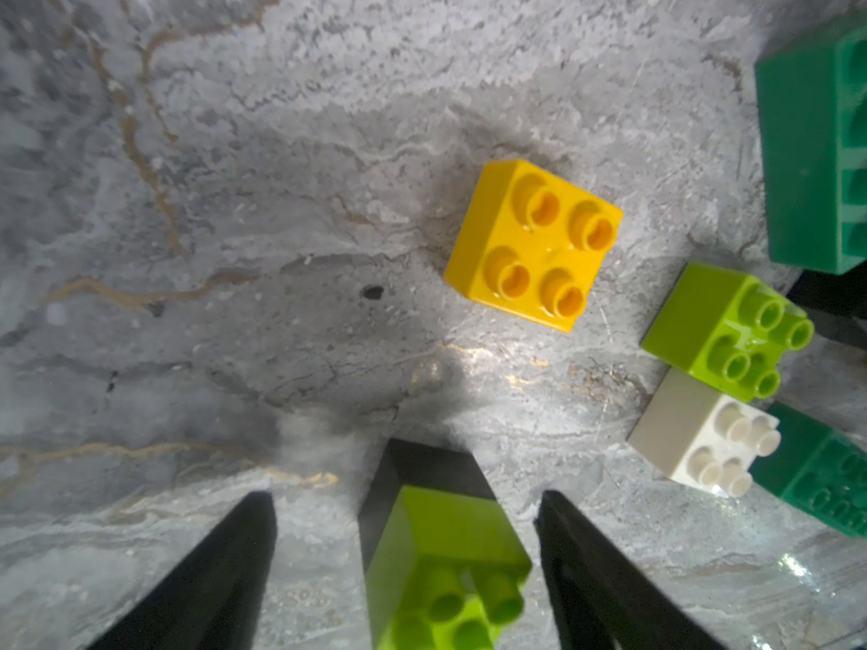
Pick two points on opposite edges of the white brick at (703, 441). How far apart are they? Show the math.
True size ≈ 3.2 cm
Edge pixels: (682, 484), (726, 395)
Size in pixels = √((726 - 682)² + (484 - 395)²) = 99 px
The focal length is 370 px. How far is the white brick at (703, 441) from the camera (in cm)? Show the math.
Distance from the camera = focal length × true size / size in pixels = 370 × 3.2 / 99 = 12.0 cm
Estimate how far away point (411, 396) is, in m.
0.114
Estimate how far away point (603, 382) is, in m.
0.130
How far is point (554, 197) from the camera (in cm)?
8.2
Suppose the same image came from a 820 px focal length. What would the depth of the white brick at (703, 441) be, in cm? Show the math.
Distance from the camera = focal length × true size / size in pixels = 820 × 3.2 / 99 = 26.5 cm
